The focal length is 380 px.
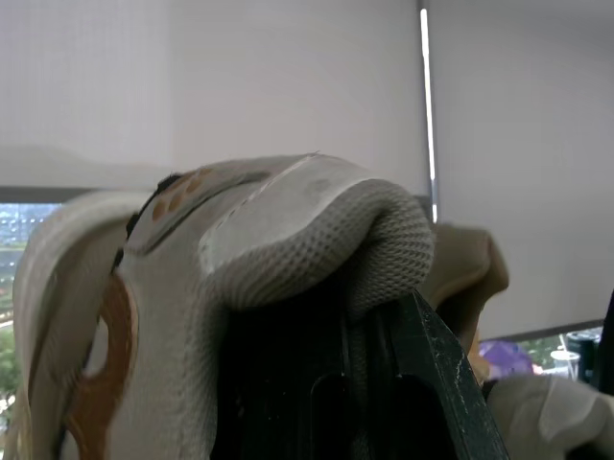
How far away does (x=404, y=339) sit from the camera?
0.208ft

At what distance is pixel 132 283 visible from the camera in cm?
7.5

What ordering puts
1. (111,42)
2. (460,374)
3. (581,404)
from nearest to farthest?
(460,374)
(581,404)
(111,42)

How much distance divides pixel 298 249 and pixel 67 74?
0.854 meters

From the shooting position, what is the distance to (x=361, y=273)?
0.222 ft

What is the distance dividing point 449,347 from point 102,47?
890mm

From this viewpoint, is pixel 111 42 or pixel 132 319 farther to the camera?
pixel 111 42

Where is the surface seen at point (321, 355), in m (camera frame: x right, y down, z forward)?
(0.002, 0.020, 0.061)

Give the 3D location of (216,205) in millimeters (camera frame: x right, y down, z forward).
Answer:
(-17, -5, 70)

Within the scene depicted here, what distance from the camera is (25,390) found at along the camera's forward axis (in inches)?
4.04

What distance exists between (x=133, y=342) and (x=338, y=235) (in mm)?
42

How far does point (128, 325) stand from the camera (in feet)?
0.233

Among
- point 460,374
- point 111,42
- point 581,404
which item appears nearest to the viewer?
point 460,374

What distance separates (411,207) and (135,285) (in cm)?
5.4

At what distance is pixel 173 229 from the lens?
74 mm

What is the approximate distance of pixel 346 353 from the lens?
0.062 m

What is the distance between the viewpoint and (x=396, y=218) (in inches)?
2.50

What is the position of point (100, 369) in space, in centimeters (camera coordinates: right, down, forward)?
(-4.3, 2.8, 7.7)

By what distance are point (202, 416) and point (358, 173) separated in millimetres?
46

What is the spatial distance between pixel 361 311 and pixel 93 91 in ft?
2.761

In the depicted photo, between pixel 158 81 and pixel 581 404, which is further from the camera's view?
pixel 158 81

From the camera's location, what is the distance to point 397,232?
0.211 ft

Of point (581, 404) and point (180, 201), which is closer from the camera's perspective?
point (180, 201)
